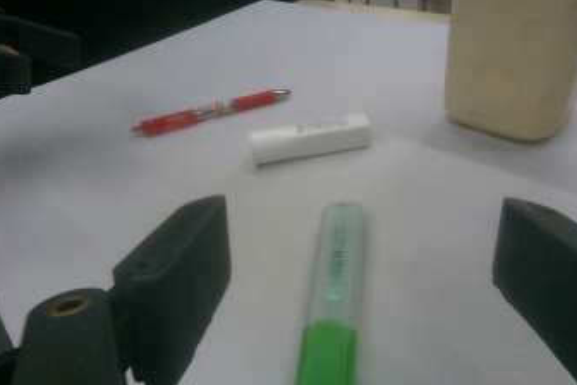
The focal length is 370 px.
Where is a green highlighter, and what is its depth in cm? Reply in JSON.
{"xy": [327, 366], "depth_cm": 14.8}
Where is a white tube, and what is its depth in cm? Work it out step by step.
Location: (321, 136)
Endpoints: (252, 148), (369, 129)
Apparent size = sqrt((369 - 252)^2 + (148 - 129)^2) = 119 px
True size: about 8.6 cm
Distance = focal length * true size / apparent size = 370 * 8.6 / 119 = 26.7 cm
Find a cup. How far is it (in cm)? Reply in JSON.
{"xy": [526, 30], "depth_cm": 21.8}
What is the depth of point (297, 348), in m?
0.172
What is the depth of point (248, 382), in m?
0.162
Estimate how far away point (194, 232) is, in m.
0.078
